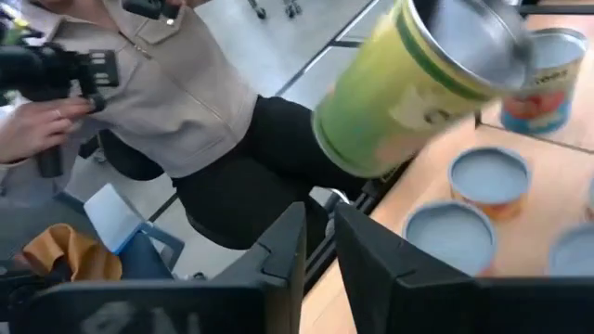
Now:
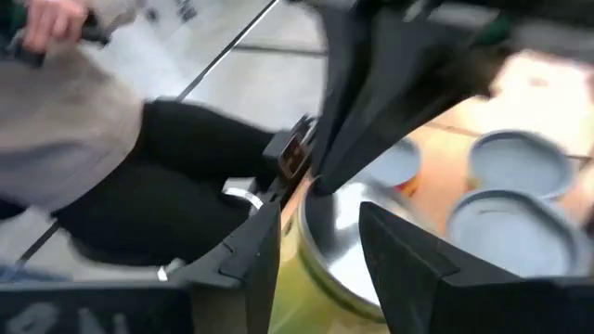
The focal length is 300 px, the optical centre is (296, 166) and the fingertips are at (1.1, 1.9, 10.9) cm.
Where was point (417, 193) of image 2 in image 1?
[520, 215]
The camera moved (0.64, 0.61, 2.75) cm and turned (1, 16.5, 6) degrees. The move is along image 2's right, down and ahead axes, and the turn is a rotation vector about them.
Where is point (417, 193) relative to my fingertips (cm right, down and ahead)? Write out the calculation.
Same point in image 1: (520, 215)
Lens distortion: small
Without the rotation = (520, 215) rotated by (-1, -16.5, -6) degrees = (410, 197)
Shift in x = 410 - 417 = -7 px, too small to triangulate
Depth ≈ 28.3 cm
Right of the camera = (x - centre x) × depth / focal length = (417 - 296) × 28.3 / 300 = 11.4 cm
Down from the camera = (y - centre y) × depth / focal length = (193 - 166) × 28.3 / 300 = 2.5 cm
From the fingertips = (right, down, depth) - fingertips = (11.4, 2.5, 28.3) - (1.1, 1.9, 10.9) = (10.3, 0.6, 17.4) cm
Is that point where the fingertips would close? no
